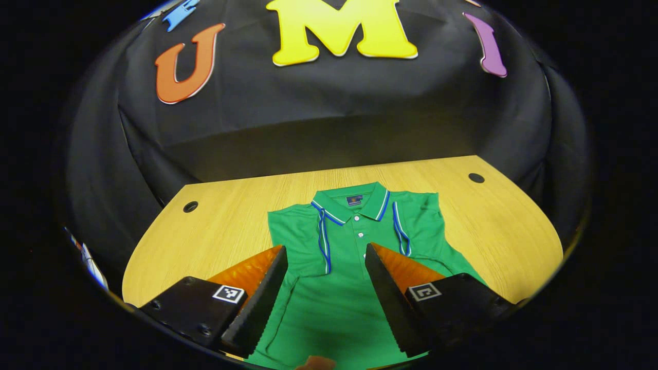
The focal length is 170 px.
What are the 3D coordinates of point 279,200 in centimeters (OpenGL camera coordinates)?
(-12.2, -3.8, -40.0)

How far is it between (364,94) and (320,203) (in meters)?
0.28

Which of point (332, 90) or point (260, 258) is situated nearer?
point (260, 258)

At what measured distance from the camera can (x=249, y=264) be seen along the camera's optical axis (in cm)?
9.3

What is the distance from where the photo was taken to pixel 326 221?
1.030 ft

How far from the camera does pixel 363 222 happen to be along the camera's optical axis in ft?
0.99

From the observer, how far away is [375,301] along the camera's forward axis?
0.556 ft

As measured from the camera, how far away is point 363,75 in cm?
25.7

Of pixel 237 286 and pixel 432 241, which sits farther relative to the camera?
pixel 432 241

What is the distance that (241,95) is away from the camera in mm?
275

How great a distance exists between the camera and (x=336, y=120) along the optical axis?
0.33m

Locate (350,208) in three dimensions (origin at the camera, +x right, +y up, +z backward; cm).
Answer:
(4.9, -5.3, -34.5)

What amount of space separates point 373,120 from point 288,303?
0.42m

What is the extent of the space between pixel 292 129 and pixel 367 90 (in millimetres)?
189

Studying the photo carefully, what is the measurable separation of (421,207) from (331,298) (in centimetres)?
27.4

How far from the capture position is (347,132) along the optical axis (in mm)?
358

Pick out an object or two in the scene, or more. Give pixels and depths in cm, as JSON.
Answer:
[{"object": "green polo shirt", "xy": [344, 288], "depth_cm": 19.3}, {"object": "wooden table", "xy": [226, 226], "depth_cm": 33.0}]

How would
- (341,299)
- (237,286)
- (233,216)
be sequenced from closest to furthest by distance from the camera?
(237,286) < (341,299) < (233,216)
